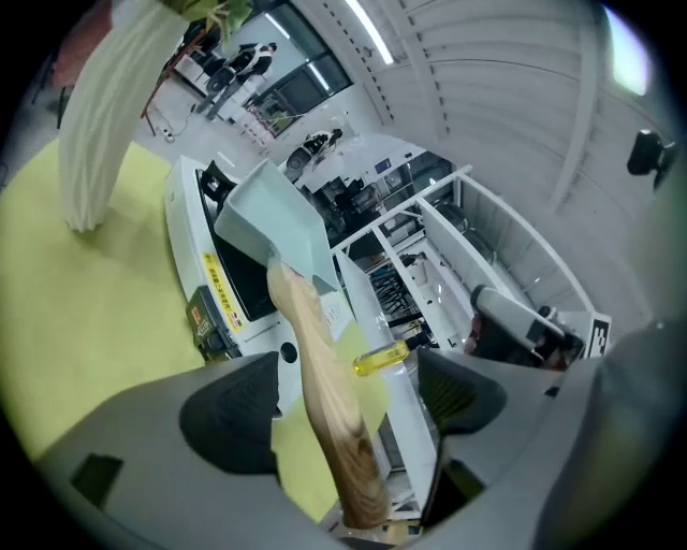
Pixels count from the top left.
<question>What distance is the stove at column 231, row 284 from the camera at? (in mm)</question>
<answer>135 millimeters</answer>
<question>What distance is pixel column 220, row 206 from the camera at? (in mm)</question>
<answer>162 millimeters</answer>
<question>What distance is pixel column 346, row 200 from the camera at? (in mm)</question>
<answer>3749 millimeters</answer>
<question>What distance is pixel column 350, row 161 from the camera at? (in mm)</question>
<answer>3480 millimeters</answer>
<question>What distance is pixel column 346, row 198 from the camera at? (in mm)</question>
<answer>3685 millimeters</answer>
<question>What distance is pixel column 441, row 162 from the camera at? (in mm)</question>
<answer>4429 millimeters</answer>
